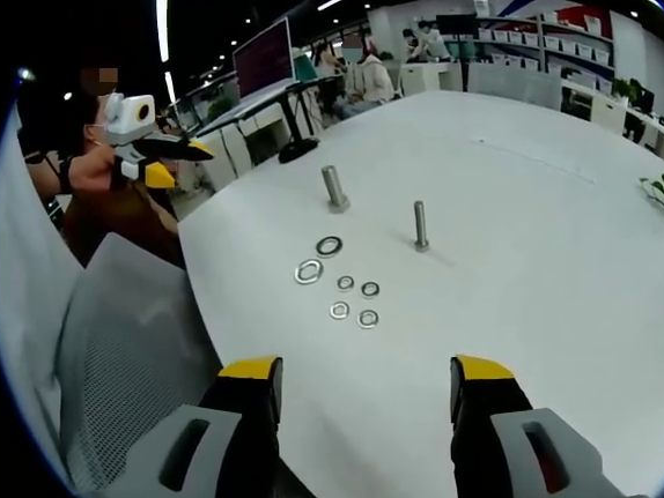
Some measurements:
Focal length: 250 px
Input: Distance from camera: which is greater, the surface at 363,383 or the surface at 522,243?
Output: the surface at 522,243
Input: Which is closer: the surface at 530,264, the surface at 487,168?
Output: the surface at 530,264
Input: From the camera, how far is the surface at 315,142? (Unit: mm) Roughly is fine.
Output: 615 mm
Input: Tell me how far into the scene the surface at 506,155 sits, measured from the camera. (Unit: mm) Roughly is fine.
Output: 361 mm
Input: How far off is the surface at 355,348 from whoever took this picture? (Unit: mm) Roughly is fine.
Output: 204 mm
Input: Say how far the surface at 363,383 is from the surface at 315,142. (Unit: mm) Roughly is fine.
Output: 593 mm
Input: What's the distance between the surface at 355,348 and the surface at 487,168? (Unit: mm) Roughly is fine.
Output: 363 mm
